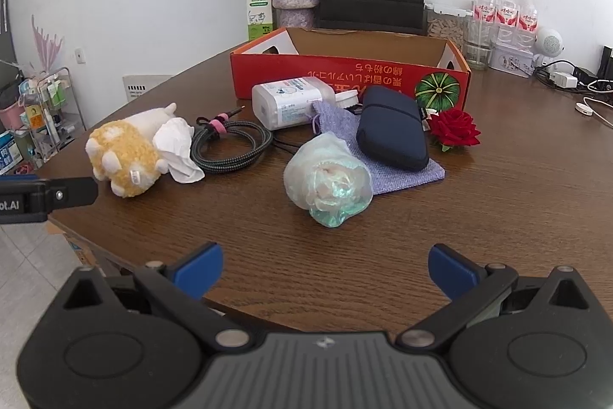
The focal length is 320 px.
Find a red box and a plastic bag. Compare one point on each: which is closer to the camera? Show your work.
Red box: pixel (348, 60), depth ≈ 38.0 cm
Plastic bag: pixel (327, 181), depth ≈ 21.4 cm
Depths: 21.4 < 38.0
Closer to the camera: plastic bag
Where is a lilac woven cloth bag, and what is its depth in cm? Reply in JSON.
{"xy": [343, 123], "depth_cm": 34.1}
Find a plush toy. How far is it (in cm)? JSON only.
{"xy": [122, 152], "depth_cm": 23.8}
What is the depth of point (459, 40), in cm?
65.8
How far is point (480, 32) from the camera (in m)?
0.607
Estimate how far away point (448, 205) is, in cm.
25.9
